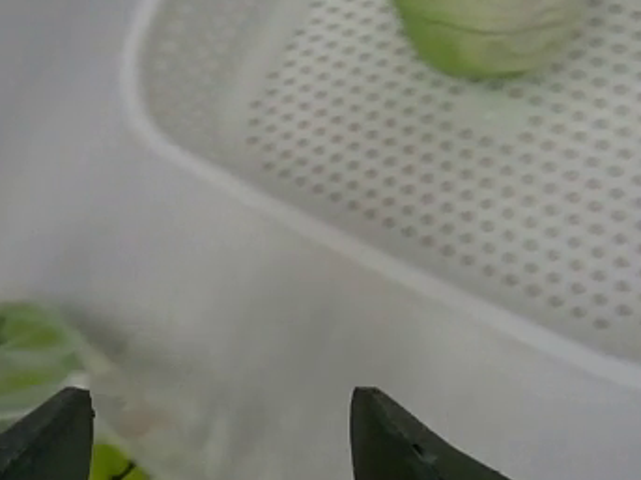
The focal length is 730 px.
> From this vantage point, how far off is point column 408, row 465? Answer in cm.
About 10.2 cm from the camera.
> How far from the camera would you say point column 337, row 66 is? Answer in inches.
Roughly 18.0 in from the viewpoint.
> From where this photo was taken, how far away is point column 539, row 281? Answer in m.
Somewhere near 0.386 m.
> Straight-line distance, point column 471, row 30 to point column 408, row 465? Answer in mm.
Roughly 303 mm.
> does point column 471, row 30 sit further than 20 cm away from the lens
Yes
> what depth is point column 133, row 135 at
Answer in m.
Approximately 0.483 m.
